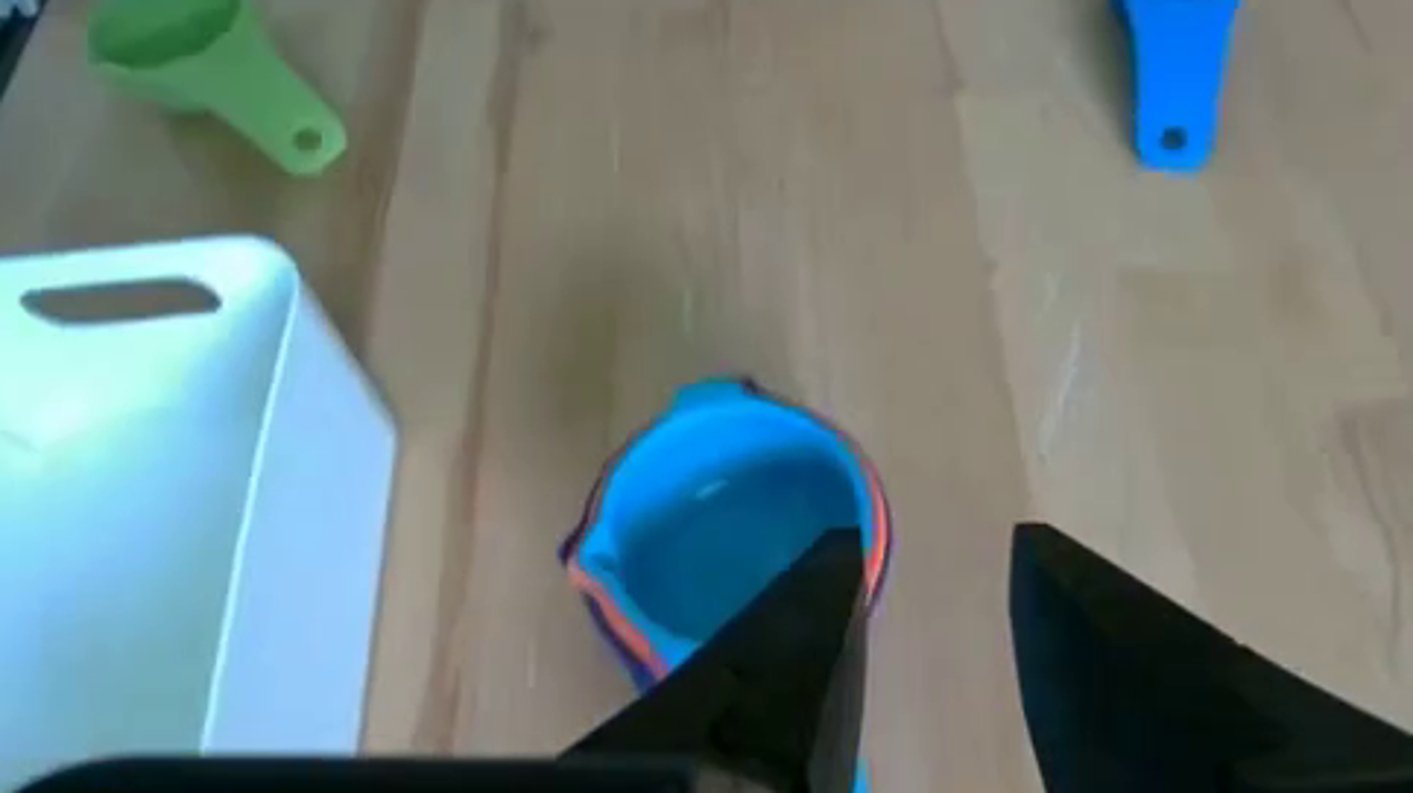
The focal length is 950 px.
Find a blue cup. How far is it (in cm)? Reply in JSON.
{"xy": [741, 478], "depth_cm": 27.9}
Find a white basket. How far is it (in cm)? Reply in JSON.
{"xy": [150, 455], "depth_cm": 33.0}
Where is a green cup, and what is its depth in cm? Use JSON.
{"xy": [182, 48], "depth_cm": 39.6}
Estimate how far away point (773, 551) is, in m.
0.276
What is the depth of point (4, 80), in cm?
42.6
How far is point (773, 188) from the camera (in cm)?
38.5
